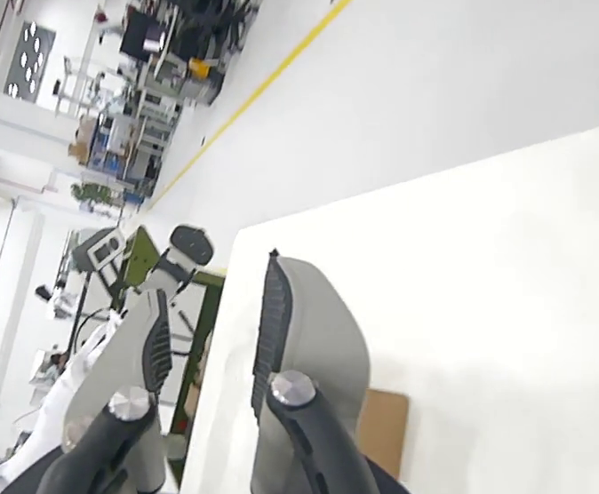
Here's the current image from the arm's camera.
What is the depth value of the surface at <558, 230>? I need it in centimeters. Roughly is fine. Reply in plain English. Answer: The distance from the camera to the surface at <558, 230> is 29 centimeters.
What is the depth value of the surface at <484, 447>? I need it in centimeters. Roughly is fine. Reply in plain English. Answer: The distance from the camera to the surface at <484, 447> is 28 centimeters.
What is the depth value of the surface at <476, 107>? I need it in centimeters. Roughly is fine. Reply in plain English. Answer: The distance from the camera to the surface at <476, 107> is 127 centimeters.
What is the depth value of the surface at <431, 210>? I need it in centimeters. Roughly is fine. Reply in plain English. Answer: The distance from the camera to the surface at <431, 210> is 39 centimeters.
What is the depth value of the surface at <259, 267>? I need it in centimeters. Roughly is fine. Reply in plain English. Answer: The distance from the camera to the surface at <259, 267> is 69 centimeters.
